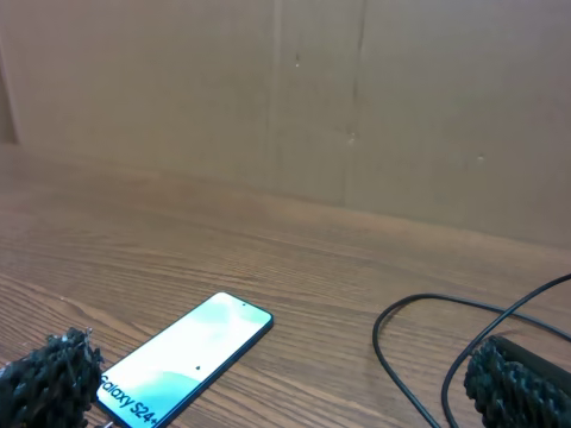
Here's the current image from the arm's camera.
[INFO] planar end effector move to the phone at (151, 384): left by 4.4 inches and down by 7.0 inches
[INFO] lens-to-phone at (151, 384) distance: 11.9 inches
